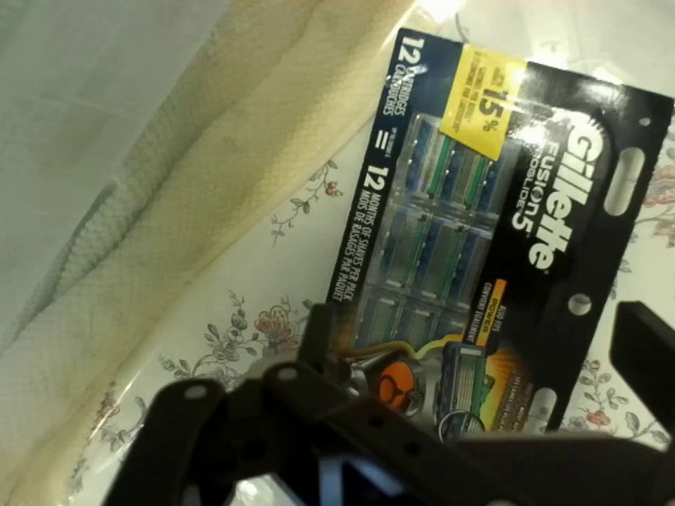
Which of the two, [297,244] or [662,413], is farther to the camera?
[297,244]

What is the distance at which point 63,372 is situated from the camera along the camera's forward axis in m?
0.280

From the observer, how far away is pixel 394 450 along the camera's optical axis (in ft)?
0.270

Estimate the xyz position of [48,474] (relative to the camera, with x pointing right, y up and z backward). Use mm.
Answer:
(-176, -136, -332)

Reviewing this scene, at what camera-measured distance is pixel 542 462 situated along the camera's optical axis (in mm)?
86

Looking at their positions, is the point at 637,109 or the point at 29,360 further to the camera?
the point at 29,360

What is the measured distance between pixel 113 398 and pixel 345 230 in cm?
18.4

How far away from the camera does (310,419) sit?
9.7cm

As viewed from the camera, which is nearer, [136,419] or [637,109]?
[637,109]

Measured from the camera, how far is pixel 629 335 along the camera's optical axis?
0.141m

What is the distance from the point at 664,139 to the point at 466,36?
4.18 inches

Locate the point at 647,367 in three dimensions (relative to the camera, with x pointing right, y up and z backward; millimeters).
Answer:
(83, -31, -132)

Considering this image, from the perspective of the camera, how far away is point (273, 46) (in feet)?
0.806

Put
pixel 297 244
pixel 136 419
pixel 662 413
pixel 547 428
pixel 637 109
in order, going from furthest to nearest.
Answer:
pixel 136 419, pixel 297 244, pixel 547 428, pixel 637 109, pixel 662 413

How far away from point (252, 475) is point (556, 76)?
20.5 cm

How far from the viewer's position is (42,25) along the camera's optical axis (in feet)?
0.432

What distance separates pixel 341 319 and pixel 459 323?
6.0cm

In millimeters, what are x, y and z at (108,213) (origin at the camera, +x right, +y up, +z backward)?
(-105, 18, -247)

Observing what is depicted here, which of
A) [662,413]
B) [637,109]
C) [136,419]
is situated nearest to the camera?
[662,413]

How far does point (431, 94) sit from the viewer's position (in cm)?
23.8

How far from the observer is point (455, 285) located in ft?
0.825

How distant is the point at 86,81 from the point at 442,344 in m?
0.188

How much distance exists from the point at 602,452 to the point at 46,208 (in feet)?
0.571
